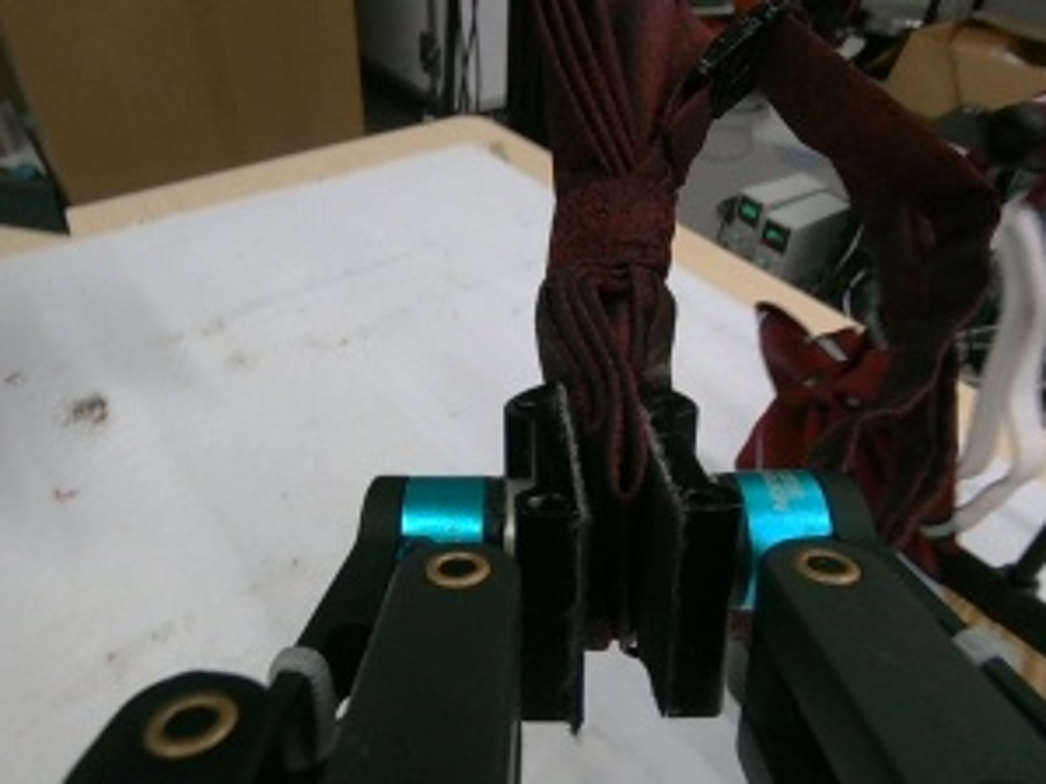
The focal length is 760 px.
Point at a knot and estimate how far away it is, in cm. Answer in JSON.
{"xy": [613, 215], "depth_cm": 9.7}
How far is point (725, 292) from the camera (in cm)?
46.1
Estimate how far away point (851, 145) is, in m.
0.096
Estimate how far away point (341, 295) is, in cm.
44.6
